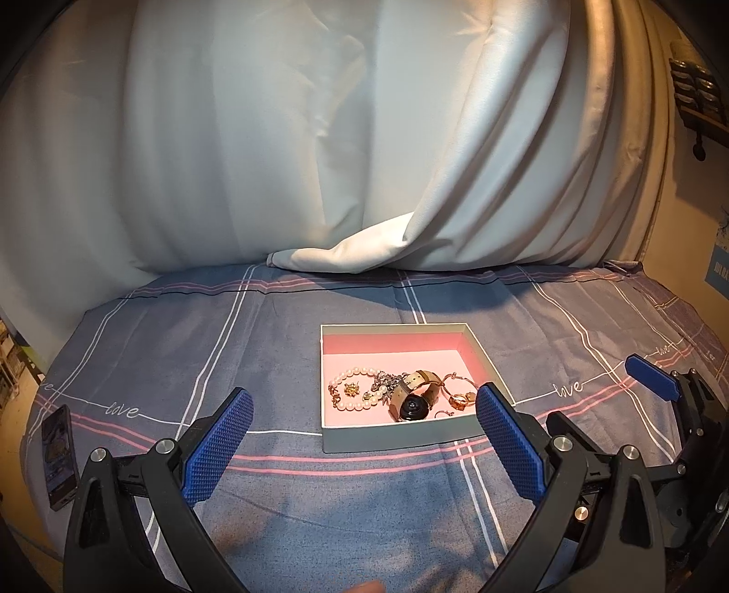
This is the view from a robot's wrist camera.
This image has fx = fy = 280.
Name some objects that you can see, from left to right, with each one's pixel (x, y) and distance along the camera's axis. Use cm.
1. pearl bracelet: [369, 399]; 30.7 cm
2. wristwatch: [404, 404]; 29.9 cm
3. pink jewelry box: [442, 349]; 39.3 cm
4. gold bracelet: [459, 402]; 31.2 cm

